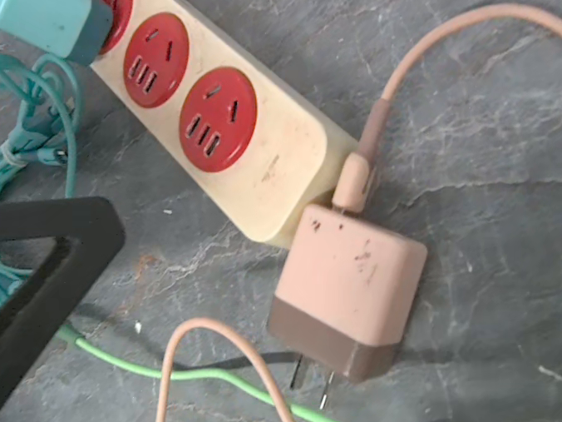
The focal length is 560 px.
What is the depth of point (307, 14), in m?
0.228
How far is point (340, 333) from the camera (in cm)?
17.6
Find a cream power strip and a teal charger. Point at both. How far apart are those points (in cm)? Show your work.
Cream power strip: at (253, 141), depth ≈ 20.0 cm
Teal charger: at (37, 3), depth ≈ 21.4 cm
Offset across the image ≈ 9.8 cm
Depth offset = 21.4 - 20.0 = 1.4 cm
Total distance = √(offset across the image² + depth offset²) = √(9.8² + 1.4²) = 9.9 cm
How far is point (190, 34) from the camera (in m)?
0.223
